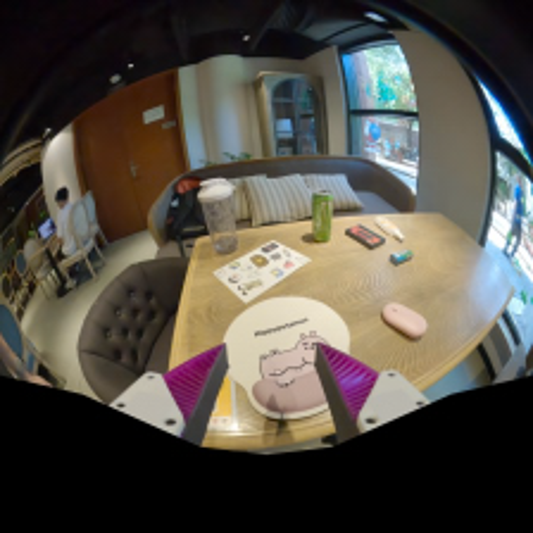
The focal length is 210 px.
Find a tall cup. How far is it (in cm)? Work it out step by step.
Pixel: (220, 212)
Opposite edges: (206, 217), (235, 215)
Size in the image = √((235 - 206)² + (217 - 215)²) = 29 px
Real size ≈ 7.7 cm
Depth = focal length · real size / size in the image = 210 · 7.7 / 29 = 55.8 cm
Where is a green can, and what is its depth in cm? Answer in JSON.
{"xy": [322, 217], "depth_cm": 56.1}
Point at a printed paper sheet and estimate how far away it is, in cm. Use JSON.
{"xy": [258, 270], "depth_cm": 53.0}
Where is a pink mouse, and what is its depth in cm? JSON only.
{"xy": [405, 320], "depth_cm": 32.6}
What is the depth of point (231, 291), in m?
0.476
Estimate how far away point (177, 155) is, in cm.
245.6
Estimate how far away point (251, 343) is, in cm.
35.5
